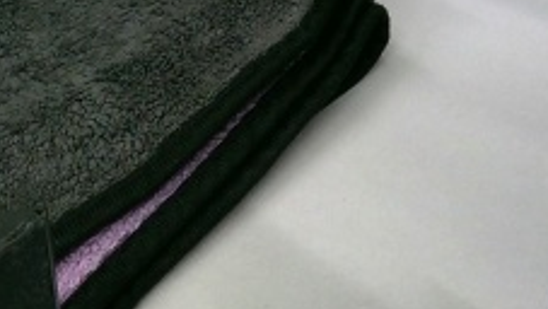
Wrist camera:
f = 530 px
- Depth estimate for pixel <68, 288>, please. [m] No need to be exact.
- 0.13 m
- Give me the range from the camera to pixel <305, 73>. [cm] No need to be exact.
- 16 cm
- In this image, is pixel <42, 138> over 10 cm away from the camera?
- yes
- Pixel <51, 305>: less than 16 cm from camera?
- yes
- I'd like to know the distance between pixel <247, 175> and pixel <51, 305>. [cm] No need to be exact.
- 8 cm
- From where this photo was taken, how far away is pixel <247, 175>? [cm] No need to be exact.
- 16 cm
